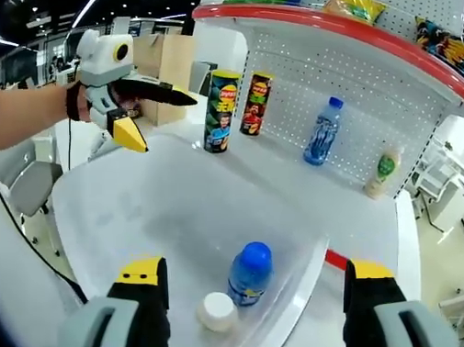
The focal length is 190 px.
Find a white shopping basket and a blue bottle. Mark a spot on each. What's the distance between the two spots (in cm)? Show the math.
White shopping basket: pixel (131, 214), depth ≈ 39.2 cm
Blue bottle: pixel (323, 131), depth ≈ 51.0 cm
Difference across the image ≈ 53.6 cm
Depth difference = 51.0 - 39.2 = 11.8 cm
Straight-line distance = √(difference across the image² + depth difference²) = √(53.6² + 11.8²) = 54.9 cm
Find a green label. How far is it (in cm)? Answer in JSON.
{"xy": [380, 174], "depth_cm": 46.2}
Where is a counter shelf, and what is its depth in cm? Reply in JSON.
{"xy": [324, 190], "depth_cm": 47.7}
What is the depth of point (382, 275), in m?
0.072
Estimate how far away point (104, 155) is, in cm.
28.8
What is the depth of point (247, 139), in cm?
61.2
